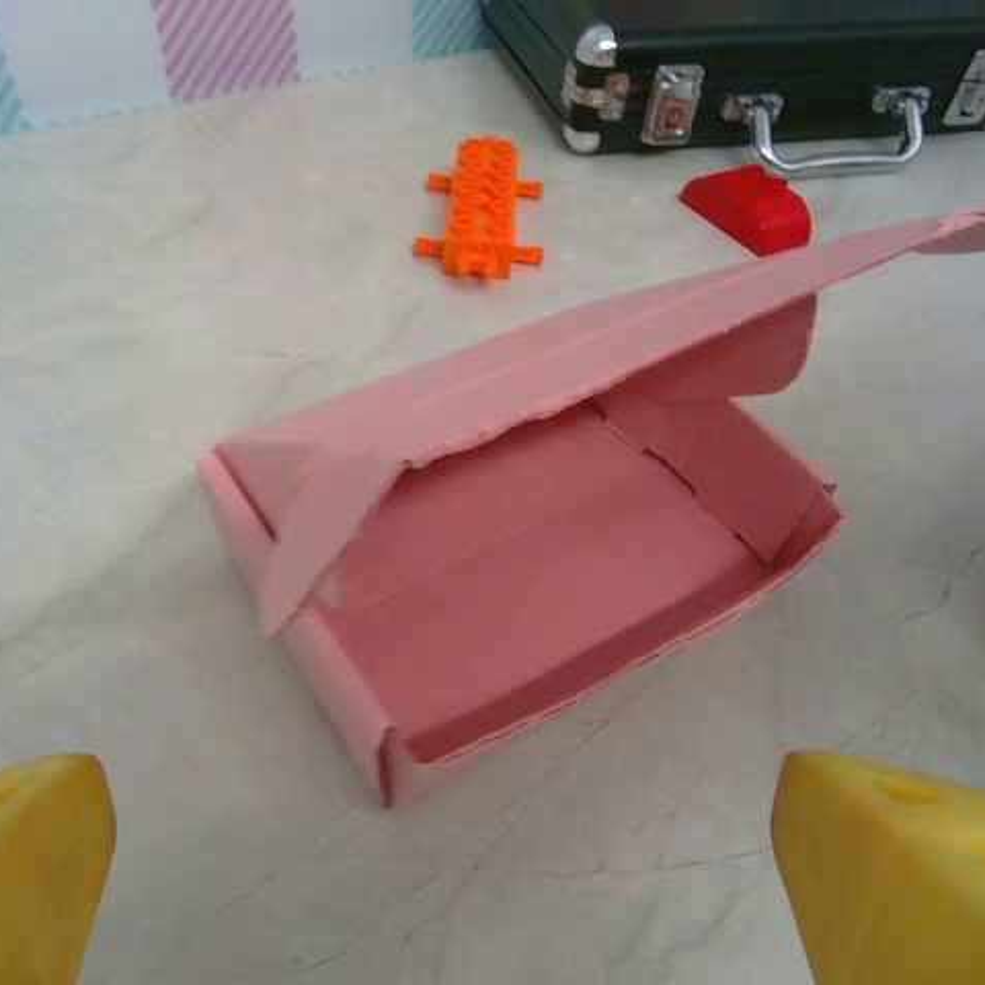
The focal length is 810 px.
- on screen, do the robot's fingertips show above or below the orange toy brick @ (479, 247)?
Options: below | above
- below
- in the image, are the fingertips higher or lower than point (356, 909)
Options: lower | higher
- higher
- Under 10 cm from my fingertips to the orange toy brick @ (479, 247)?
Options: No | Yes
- No
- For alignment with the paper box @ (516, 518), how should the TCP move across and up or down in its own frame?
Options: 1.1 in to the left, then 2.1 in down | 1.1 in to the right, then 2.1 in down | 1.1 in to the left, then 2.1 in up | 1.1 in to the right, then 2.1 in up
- 1.1 in to the right, then 2.1 in down
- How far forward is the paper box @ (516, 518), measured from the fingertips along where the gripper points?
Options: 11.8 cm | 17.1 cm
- 17.1 cm
